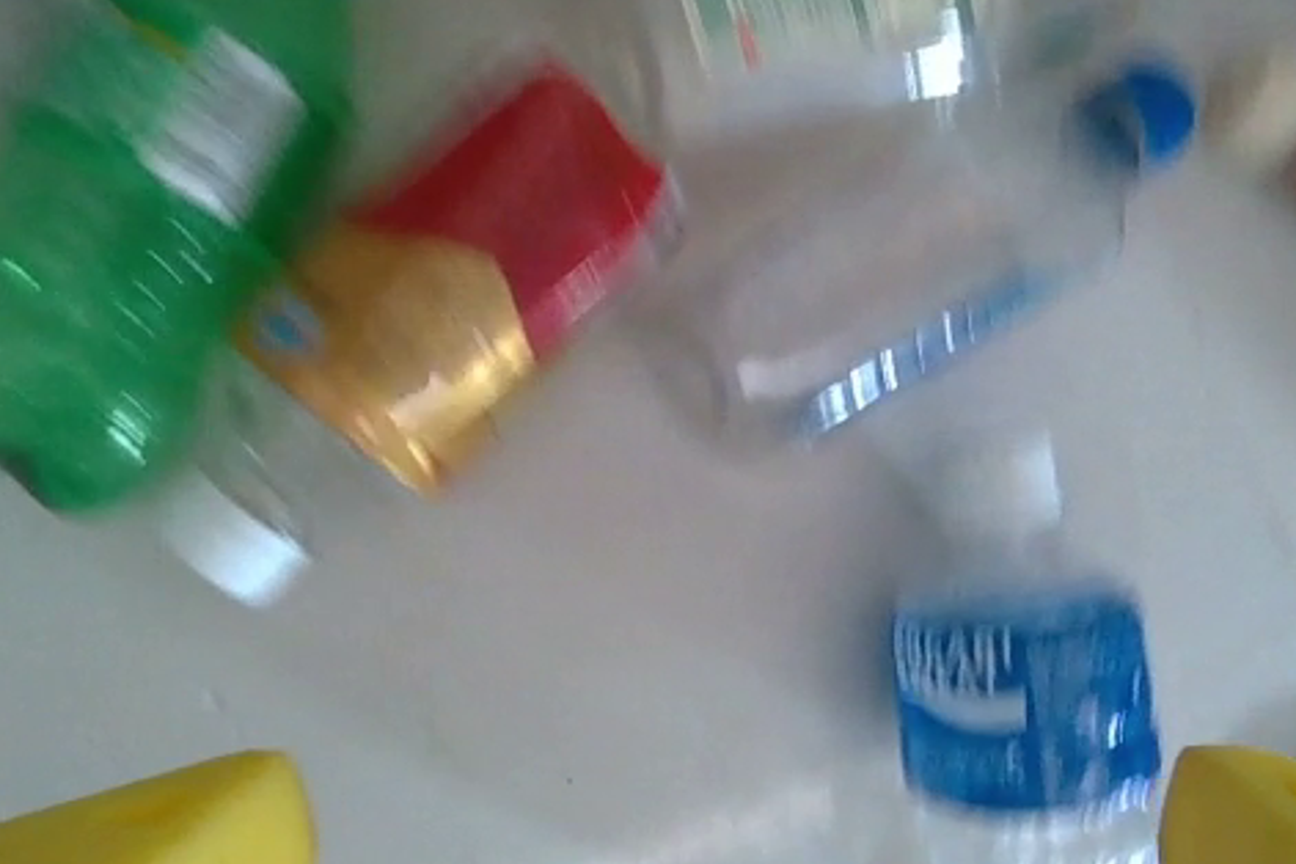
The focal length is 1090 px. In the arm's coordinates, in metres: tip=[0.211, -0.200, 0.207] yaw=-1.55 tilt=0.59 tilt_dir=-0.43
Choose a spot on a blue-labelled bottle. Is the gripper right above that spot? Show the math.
Blue-labelled bottle: pixel (1024, 694)
Going straight down, the gripper lands at: (524, 599)
Gap right in the picture ≈ 0.109 m
Gap up in the picture ≈ -0.021 m
Picture right, in the arm's axes = (cos(yaw), sin(yaw)) = (cos(-1.55), sin(-1.55)) = (0.021, -1.000)
Picture up, in the arm's axes = (-sin(yaw), cos(yaw)) = (1.000, 0.021)
Move = gap right × picture right + gap up × picture up = 0.109 × (0.021, -1.000) + (-0.021) × (1.000, 0.021) = (-0.019, -0.109) m
Target = tip + move = (0.211, -0.200) + (-0.019, -0.109) = (0.192, -0.309) m
Distance to move = √((-0.019)² + (-0.109)²) = 0.111 m
Lined up (within 0.02 m)? 0.111 ≥ 0.02, so no
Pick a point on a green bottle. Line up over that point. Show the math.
Green bottle: pixel (97, 271)
Going straight down, the gripper lands at: (524, 599)
Gap right in the picture ≈ -0.088 m
Gap up in the picture ≈ 0.071 m
Picture right, in the arm's axes = (cos(yaw), sin(yaw)) = (cos(-1.55), sin(-1.55)) = (0.021, -1.000)
Picture up, in the arm's axes = (-sin(yaw), cos(yaw)) = (1.000, 0.021)
Move = gap right × picture right + gap up × picture up = -0.088 × (0.021, -1.000) + 0.071 × (1.000, 0.021) = (0.069, 0.089) m
Target = tip + move = (0.211, -0.200) + (0.069, 0.089) = (0.280, -0.111) m
Distance to move = √(0.069² + 0.089²) = 0.113 m
Lined up already (within 0.02 m)? 0.113 ≥ 0.02, so no
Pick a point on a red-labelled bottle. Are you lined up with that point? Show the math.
Red-labelled bottle: pixel (460, 282)
Going straight down, the gripper lands at: (524, 599)
Gap right in the picture ≈ -0.019 m
Gap up in the picture ≈ 0.070 m
Picture right, in the arm's axes = (cos(yaw), sin(yaw)) = (cos(-1.55), sin(-1.55)) = (0.021, -1.000)
Picture up, in the arm's axes = (-sin(yaw), cos(yaw)) = (1.000, 0.021)
Move = gap right × picture right + gap up × picture up = -0.019 × (0.021, -1.000) + 0.070 × (1.000, 0.021) = (0.070, 0.020) m
Target = tip + move = (0.211, -0.200) + (0.070, 0.020) = (0.281, -0.180) m
Distance to move = √(0.070² + 0.020²) = 0.073 m
Lined up (within 0.02 m)? 0.073 ≥ 0.02, so no
